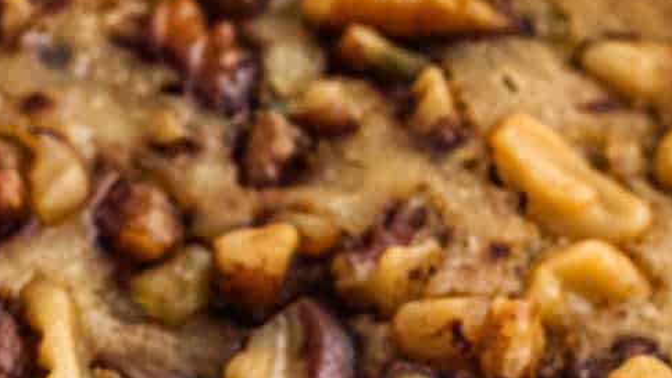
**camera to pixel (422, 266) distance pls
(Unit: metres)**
0.502 m.

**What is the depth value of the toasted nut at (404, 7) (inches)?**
20.8 in.

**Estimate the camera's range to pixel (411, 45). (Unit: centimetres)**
53.1 cm.

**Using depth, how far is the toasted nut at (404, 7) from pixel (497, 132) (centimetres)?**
2.2 cm.

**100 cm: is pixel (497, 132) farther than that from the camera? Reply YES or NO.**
NO.

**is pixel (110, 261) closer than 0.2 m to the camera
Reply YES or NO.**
NO.

